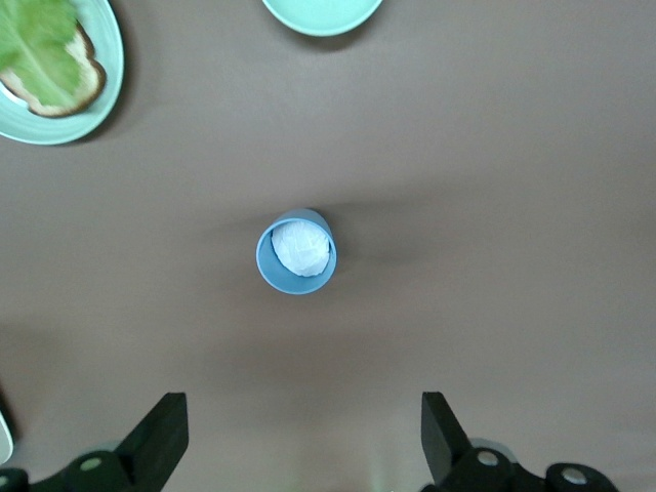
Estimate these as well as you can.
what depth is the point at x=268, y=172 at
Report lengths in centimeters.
46.0cm.
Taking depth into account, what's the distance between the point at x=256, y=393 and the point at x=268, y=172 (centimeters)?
30.9cm.
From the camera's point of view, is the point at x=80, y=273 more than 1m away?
No.
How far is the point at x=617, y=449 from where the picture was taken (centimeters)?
59.5cm.
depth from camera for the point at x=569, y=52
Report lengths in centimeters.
42.2cm.
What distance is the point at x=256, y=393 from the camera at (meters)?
0.558m.
